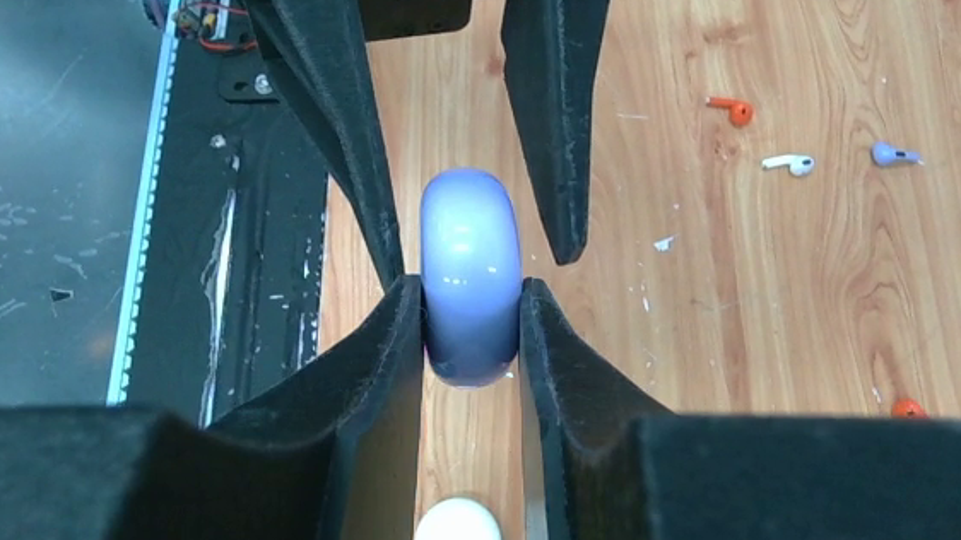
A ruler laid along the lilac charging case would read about 1.8 inches.
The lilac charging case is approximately 0.8 inches in width.
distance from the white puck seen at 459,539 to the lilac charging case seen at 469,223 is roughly 11.9 inches
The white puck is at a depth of 14.7 inches.
